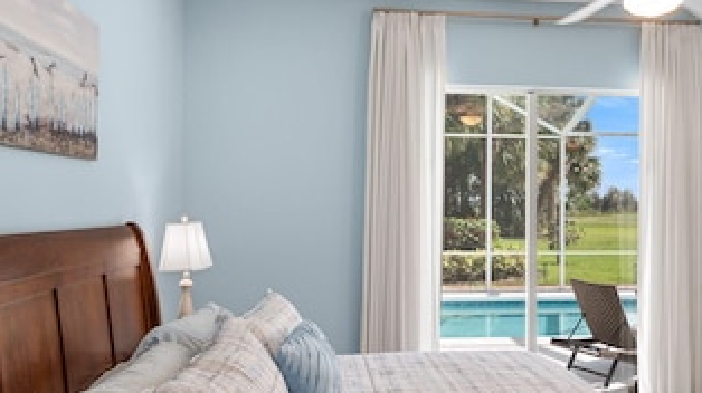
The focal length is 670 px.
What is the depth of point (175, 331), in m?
2.37
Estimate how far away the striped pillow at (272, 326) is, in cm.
241.0
